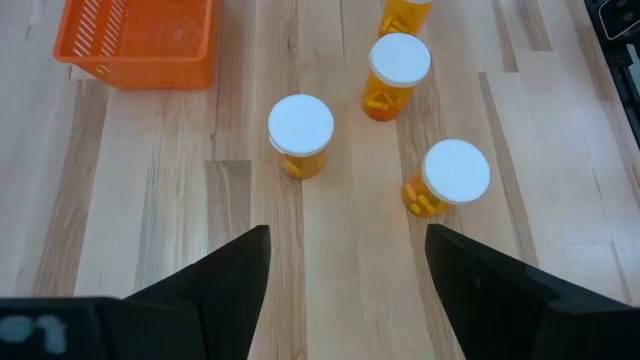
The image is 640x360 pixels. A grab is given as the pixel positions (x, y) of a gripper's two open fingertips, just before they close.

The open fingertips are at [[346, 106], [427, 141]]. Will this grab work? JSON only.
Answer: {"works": false, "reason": "slips"}

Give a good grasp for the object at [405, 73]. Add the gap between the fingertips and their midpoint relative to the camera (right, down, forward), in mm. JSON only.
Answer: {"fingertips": [[353, 67], [428, 96]], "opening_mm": 67, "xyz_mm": [57, -85, 270]}

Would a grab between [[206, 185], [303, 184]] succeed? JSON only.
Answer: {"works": false, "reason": "slips"}

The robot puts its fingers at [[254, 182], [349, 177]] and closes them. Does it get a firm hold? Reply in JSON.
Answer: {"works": false, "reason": "slips"}

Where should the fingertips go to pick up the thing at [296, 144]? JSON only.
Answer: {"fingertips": [[258, 143], [343, 141]]}

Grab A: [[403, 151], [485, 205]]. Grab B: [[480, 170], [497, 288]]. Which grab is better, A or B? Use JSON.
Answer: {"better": "A", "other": "slips"}

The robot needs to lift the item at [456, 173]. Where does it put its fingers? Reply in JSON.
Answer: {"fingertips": [[410, 149], [470, 220]]}

